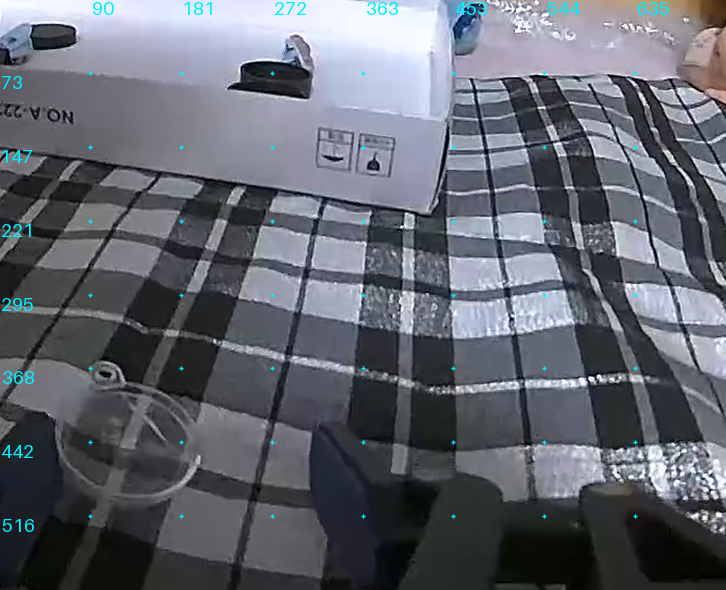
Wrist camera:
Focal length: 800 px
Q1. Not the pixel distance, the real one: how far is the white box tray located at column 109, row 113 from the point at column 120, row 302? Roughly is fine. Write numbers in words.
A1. Nine centimetres

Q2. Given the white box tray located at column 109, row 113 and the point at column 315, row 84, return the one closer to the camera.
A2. The white box tray located at column 109, row 113

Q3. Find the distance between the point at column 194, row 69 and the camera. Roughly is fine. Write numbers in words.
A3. Thirty-eight centimetres

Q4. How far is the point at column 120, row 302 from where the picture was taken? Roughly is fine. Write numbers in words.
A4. Twenty-one centimetres

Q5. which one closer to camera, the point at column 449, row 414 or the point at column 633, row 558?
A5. The point at column 633, row 558

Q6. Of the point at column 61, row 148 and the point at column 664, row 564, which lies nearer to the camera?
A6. The point at column 664, row 564

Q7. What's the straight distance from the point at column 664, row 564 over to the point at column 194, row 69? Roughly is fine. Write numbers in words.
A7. Thirty-five centimetres

